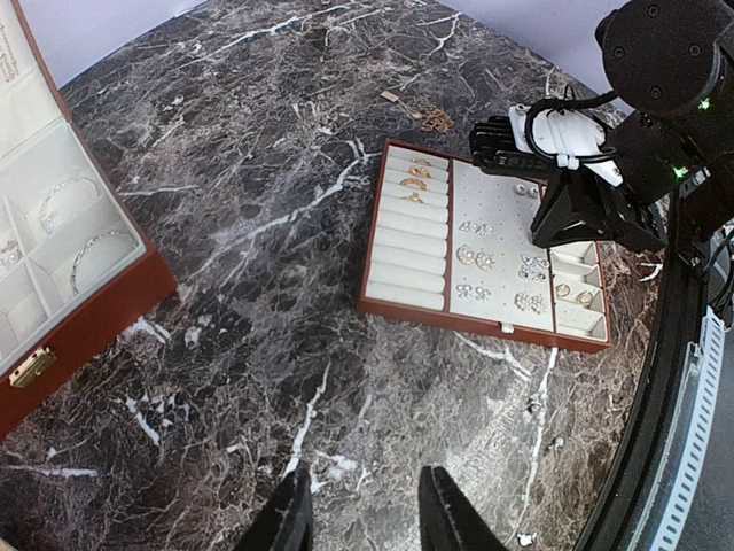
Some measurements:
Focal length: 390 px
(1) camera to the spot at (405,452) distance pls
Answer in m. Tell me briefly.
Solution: 0.245 metres, roughly.
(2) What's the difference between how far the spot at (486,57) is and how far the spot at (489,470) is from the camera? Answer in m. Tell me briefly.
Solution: Close to 0.223 metres.
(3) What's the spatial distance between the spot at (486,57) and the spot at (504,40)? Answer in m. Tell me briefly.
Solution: approx 0.083 metres
